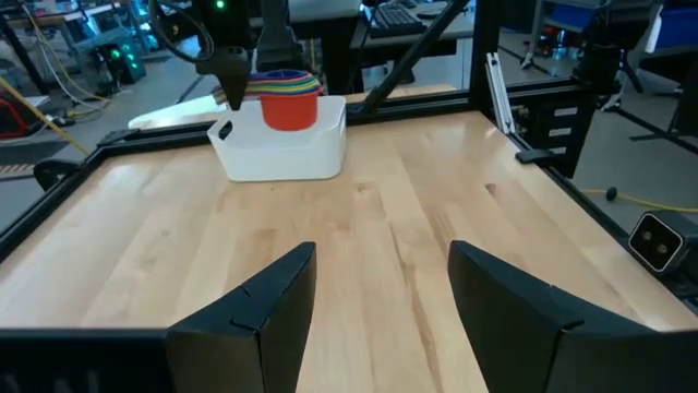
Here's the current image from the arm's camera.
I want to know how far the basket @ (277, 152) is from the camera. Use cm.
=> about 50.0cm
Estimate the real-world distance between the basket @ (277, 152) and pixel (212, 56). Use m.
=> about 0.154m
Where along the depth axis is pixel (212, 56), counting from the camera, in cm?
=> about 38.4cm
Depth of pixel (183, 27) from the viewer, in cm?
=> about 40.7cm
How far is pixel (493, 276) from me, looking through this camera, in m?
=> about 0.079m
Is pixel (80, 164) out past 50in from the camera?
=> no
